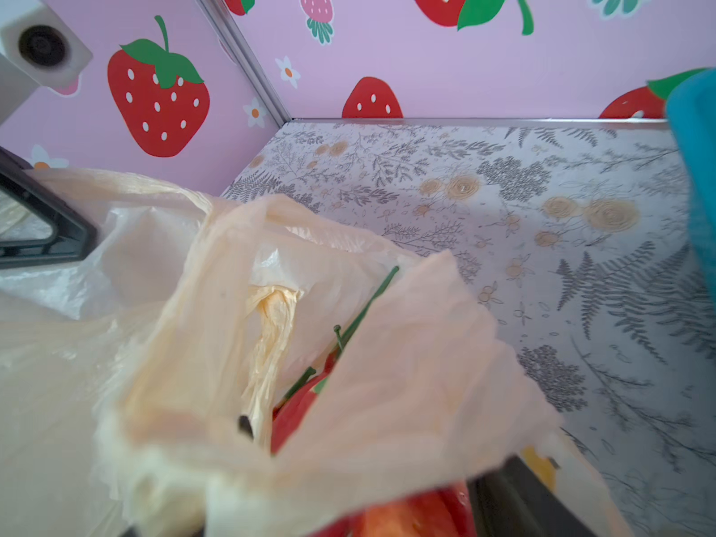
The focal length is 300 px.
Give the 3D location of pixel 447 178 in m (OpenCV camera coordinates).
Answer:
(0.116, -0.109, 0.388)

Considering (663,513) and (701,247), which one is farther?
(701,247)

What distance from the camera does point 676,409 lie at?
19.4 centimetres

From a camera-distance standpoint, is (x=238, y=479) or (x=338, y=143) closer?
(x=238, y=479)

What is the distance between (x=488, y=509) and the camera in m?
0.08

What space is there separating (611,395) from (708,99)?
19.1cm

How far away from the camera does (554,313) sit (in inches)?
9.93

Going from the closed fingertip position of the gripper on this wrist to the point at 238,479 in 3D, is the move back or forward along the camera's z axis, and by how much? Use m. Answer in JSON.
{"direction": "back", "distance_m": 0.021}

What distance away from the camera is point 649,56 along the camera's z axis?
0.30 metres

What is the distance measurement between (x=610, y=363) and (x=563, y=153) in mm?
224

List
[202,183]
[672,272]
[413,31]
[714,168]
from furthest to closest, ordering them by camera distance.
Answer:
1. [202,183]
2. [413,31]
3. [672,272]
4. [714,168]

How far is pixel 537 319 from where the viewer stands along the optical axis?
25.6 cm

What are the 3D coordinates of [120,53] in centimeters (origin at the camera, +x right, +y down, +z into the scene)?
(-41.4, -35.1, 51.4)

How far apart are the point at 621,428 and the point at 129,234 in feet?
1.02

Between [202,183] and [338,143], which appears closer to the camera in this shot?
[338,143]

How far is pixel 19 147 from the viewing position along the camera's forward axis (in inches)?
18.12

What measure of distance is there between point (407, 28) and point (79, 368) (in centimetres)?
49.6

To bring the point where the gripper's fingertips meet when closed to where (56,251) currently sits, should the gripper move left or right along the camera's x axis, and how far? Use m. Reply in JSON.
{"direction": "left", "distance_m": 0.136}

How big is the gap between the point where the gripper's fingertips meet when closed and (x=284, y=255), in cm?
10.9

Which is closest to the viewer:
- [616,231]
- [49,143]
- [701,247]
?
[701,247]

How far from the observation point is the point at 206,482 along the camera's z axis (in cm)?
6.9

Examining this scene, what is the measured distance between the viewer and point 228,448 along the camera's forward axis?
8.0 centimetres

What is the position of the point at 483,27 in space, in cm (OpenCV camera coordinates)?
(15.4, -27.7, 36.2)

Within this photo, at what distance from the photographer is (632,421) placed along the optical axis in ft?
0.65

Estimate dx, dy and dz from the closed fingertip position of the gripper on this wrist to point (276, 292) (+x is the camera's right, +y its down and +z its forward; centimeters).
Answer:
(-4.8, -3.5, 8.6)

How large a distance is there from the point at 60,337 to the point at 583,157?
44.3 centimetres

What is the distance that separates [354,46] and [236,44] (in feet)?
0.98
